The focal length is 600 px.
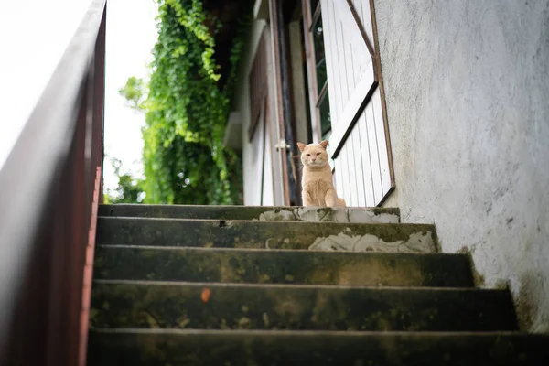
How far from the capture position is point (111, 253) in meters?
2.08

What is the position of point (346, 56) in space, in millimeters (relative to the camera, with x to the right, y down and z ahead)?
(486, -858, 4031)

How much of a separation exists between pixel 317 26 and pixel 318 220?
2534 mm

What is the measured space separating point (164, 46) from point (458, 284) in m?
5.34

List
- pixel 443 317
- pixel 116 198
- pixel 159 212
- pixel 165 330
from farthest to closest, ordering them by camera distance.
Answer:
pixel 116 198 → pixel 159 212 → pixel 443 317 → pixel 165 330

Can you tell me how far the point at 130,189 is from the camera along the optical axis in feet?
35.9

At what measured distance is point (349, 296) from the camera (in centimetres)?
189

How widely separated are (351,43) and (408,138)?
45.4 inches

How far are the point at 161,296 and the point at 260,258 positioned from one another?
450mm

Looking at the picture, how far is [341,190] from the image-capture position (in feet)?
14.0

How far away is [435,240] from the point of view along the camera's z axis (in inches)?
104

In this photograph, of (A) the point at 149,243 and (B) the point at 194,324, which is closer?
(B) the point at 194,324

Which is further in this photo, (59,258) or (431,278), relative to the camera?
(431,278)

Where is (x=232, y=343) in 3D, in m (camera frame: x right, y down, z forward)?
(-0.11, 0.42, 1.56)

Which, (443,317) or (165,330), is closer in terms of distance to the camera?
(165,330)

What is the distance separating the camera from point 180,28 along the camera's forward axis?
677cm

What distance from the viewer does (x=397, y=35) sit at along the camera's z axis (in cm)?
322

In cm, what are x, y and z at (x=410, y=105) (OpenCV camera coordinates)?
(69, -39, 302)

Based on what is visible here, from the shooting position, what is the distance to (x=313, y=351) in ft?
5.14

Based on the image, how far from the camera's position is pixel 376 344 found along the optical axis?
1.59 metres

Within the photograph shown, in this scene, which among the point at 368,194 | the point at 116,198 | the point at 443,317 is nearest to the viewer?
the point at 443,317

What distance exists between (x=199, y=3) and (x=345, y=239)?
4.36 meters

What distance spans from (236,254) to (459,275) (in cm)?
86
